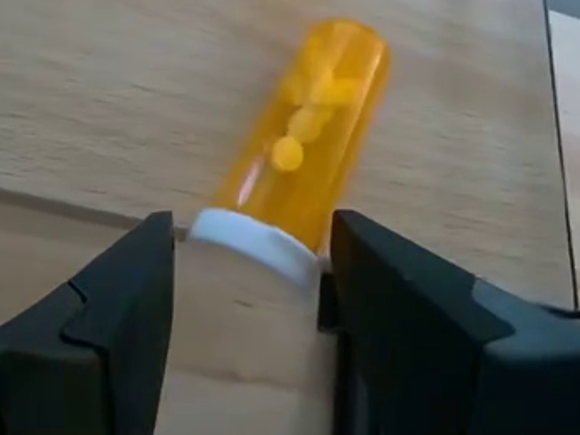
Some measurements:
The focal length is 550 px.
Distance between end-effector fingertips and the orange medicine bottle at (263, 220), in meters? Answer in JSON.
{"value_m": 0.010}
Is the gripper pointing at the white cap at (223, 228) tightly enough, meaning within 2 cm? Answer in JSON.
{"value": true}
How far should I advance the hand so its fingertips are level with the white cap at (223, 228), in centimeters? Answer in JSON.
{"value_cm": 0.7}
